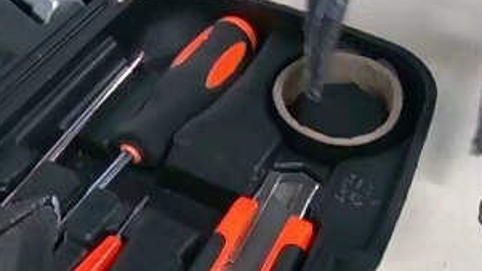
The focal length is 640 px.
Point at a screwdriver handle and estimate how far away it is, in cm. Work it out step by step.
Position in the image: (208, 64)
Edges: (168, 70), (206, 106)
Apparent size = √((206 - 168)² + (106 - 70)²) = 52 px
Actual size ≈ 2.1 cm
Depth = focal length × actual size / apparent size = 640 × 2.1 / 52 = 25.8 cm
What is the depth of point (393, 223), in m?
0.204
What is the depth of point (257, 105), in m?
0.241
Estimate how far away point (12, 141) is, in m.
0.228
